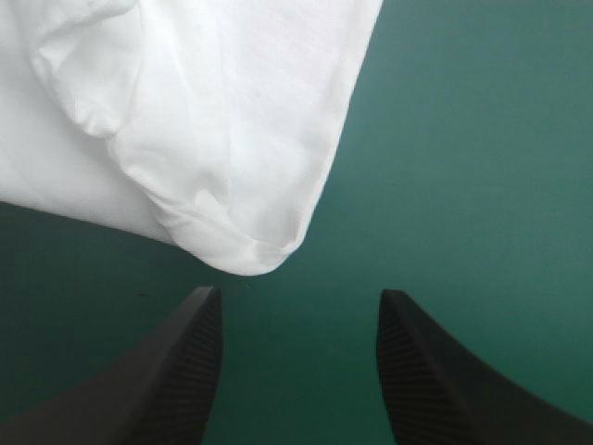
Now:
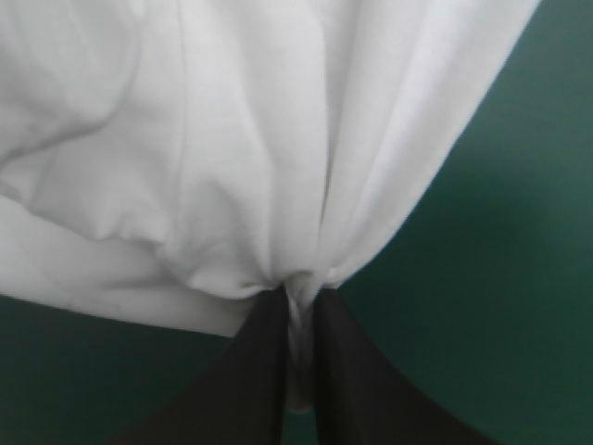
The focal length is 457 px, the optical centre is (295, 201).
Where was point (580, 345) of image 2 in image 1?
[364, 242]
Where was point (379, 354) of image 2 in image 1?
on the gripper
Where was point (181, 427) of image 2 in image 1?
on the gripper
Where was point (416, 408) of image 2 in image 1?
on the gripper
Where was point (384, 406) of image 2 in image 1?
on the gripper
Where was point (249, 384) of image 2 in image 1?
on the gripper
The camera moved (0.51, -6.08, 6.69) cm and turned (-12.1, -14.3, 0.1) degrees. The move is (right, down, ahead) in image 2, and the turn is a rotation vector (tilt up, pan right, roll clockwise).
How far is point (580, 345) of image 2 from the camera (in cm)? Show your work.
In image 1: (364, 242)
Lens distortion: small
Without the rotation = (364, 242) rotated by (12.1, 14.3, -0.1) degrees = (489, 144)
Parallax in y = 144 - 345 = -201 px
Pixels from centre = 144 - 201 = -57 px
Depth = (focal length × move down - pixels from centre × move ahead) / parallax = (457 × (-6.08) - (-57) × 6.69) / (-201) = (-2778.56 - (-381.33)) / (-201) = -2397.23 / (-201) = 11.9 cm
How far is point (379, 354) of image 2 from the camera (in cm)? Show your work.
In image 1: it moves with the camera, so can't triangulate
Depth by eye ≈ 8.7 cm
